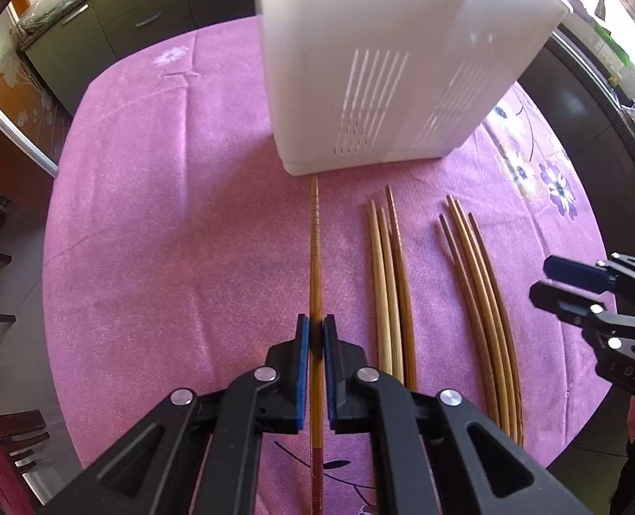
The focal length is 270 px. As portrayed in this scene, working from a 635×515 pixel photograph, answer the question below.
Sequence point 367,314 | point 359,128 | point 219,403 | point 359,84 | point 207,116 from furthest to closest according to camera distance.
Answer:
point 207,116
point 367,314
point 359,128
point 359,84
point 219,403

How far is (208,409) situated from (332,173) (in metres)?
0.151

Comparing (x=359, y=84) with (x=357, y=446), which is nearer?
(x=359, y=84)

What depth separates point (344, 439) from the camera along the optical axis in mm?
128

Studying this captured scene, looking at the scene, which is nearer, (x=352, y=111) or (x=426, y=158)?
(x=352, y=111)

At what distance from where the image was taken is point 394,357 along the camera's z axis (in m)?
0.139

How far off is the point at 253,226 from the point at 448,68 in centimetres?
13.7

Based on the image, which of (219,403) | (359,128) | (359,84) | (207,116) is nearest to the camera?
(219,403)

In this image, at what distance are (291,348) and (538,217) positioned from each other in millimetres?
238

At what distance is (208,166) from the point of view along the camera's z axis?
165 millimetres

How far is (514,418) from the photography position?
0.129m

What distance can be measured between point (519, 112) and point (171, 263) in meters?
0.390

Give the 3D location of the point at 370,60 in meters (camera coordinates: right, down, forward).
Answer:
(0.021, -0.077, 0.082)

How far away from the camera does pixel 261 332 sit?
0.141 metres

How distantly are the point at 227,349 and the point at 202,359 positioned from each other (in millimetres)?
17

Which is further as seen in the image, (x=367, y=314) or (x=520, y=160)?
(x=520, y=160)

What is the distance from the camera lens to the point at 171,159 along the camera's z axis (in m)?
0.165

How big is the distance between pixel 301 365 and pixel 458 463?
0.059 meters

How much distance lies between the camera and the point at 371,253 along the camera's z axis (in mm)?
157

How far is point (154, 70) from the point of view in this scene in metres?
0.196

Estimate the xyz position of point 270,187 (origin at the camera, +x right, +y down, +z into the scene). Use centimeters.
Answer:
(-2.9, -4.5, 16.4)

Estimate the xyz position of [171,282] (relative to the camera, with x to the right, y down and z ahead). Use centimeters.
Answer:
(-8.8, 1.5, 14.4)

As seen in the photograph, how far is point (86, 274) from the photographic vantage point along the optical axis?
0.454 ft
